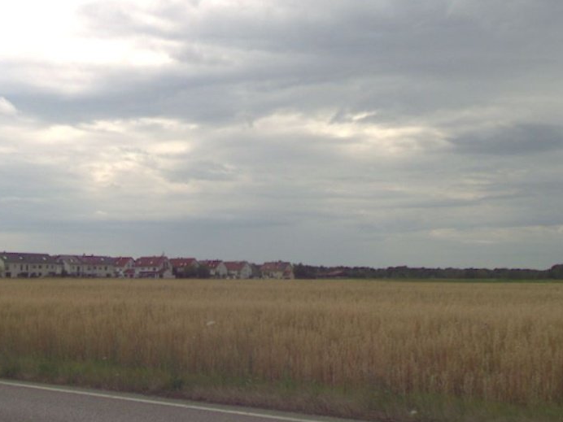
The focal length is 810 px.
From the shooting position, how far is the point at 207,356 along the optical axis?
34.9 feet

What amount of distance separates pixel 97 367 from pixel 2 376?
1360 mm

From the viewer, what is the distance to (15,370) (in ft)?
36.0

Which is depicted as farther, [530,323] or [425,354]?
[530,323]

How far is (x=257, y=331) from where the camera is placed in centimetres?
1187

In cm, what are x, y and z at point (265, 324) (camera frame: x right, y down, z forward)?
(-25, 158, 1179)

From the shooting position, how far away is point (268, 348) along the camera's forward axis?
10856mm

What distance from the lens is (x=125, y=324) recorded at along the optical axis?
12.2 meters

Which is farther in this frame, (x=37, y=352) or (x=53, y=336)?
(x=53, y=336)

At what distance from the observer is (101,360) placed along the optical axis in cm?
1114

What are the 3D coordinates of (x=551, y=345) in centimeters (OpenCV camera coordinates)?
(303, 150, 985)

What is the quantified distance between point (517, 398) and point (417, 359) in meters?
1.25

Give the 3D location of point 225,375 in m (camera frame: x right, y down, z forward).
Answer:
(-0.71, 2.03, 10.28)

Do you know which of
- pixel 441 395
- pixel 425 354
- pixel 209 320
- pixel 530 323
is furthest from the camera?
pixel 209 320

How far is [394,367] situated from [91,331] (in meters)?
5.06

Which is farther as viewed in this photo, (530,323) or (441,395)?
(530,323)

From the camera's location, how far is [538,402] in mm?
8943

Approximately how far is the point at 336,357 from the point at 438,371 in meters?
1.23

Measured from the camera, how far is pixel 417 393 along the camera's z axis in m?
9.38

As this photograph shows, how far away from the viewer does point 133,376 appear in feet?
34.3

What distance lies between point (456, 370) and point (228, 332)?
3014 millimetres

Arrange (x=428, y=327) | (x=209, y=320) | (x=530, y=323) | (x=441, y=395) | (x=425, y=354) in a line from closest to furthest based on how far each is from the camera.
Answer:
1. (x=441, y=395)
2. (x=425, y=354)
3. (x=530, y=323)
4. (x=428, y=327)
5. (x=209, y=320)

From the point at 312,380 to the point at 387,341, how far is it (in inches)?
48.4
